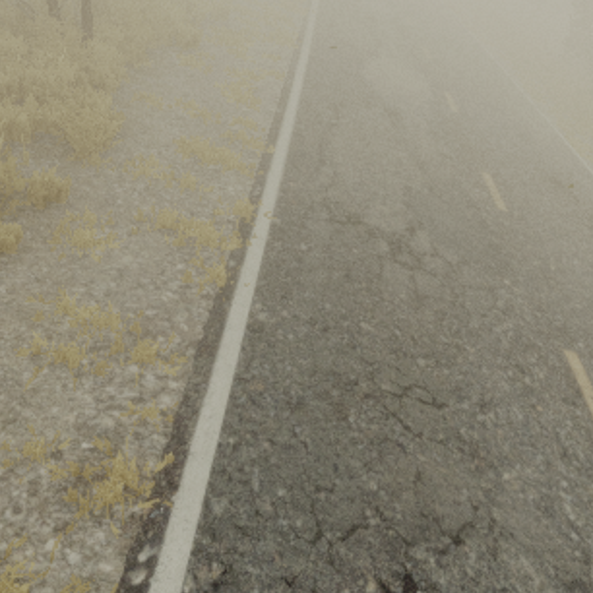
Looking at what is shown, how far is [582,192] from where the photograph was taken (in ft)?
39.2

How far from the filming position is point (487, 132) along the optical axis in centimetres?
1304

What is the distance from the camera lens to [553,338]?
22.4ft

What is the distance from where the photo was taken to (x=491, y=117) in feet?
47.1

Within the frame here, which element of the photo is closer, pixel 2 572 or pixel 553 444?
pixel 2 572

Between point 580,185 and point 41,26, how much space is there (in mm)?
10261

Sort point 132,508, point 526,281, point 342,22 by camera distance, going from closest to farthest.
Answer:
point 132,508, point 526,281, point 342,22

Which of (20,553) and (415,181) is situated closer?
(20,553)

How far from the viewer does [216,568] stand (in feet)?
12.7

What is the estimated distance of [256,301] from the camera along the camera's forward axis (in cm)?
599

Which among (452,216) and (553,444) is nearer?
(553,444)

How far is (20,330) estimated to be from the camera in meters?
5.14

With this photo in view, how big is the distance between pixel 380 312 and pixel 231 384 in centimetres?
192

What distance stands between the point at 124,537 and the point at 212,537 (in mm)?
504

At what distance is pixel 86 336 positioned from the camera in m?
5.28

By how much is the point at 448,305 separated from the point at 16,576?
4.67 m

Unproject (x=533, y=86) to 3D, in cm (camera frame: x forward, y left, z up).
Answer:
(2119, -877, 777)

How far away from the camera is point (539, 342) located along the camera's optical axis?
6.68 metres

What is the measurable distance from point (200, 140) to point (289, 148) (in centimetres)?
128

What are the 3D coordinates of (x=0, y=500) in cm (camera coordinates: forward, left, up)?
(405, 168, -116)

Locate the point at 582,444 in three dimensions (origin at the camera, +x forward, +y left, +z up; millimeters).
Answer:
(5487, -2625, -1335)

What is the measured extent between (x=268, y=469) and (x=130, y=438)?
0.97 m

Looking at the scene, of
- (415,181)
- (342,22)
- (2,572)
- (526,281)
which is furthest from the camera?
(342,22)
